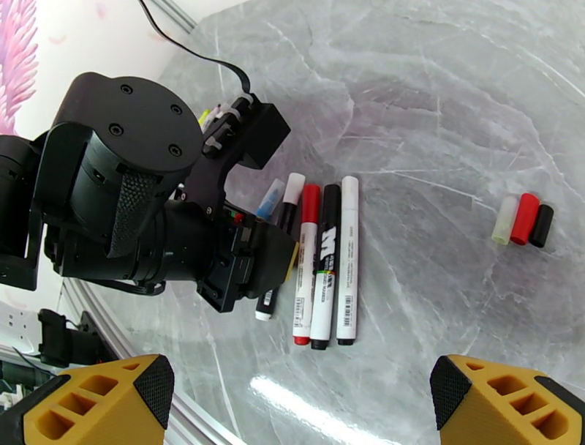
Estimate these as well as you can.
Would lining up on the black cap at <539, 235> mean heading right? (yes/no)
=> Yes
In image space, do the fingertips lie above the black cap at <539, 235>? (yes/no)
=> No
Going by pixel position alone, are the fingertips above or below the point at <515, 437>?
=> Above
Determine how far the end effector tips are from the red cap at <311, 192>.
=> Approximately 8.4 inches
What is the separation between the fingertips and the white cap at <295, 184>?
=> Approximately 9.2 inches
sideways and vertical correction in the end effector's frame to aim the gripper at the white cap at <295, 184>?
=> Left: 0.3 inches, down: 0.8 inches
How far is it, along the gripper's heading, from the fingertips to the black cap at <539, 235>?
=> Approximately 3.8 inches
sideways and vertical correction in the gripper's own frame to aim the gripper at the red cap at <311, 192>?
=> Right: 0.3 inches, down: 0.8 inches
